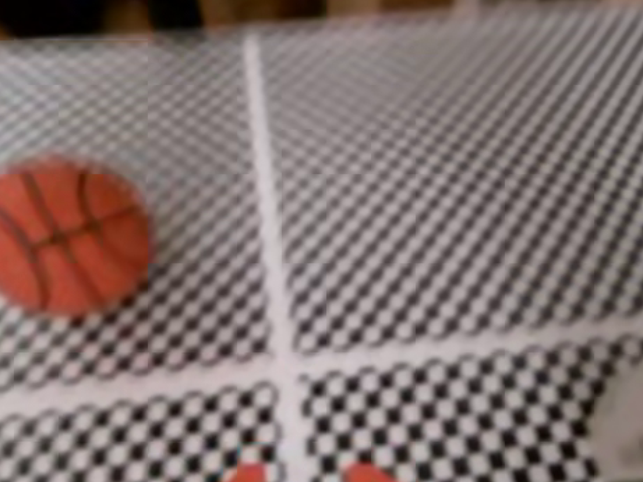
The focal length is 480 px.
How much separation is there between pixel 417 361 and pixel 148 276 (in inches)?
4.31

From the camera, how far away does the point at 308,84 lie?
24.1 centimetres

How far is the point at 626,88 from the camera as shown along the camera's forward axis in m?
0.248

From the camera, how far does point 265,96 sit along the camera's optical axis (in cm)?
23.7

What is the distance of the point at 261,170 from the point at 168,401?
103 mm

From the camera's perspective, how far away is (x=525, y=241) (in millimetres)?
205

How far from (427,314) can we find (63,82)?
0.204 meters

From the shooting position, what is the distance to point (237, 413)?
17.1 cm

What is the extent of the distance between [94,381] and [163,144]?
0.107 metres

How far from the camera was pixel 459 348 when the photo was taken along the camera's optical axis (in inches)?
7.16

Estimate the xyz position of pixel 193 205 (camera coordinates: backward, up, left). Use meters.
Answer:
(-0.207, 0.015, 0.055)

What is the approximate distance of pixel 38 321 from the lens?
18.3 cm

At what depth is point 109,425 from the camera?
16.8cm

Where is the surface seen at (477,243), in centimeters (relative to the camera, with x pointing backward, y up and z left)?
(-20.3, -0.1, -6.6)

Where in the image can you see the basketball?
(59, 236)

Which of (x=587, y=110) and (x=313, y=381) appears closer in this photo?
(x=313, y=381)

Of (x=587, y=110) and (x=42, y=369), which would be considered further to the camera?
(x=587, y=110)
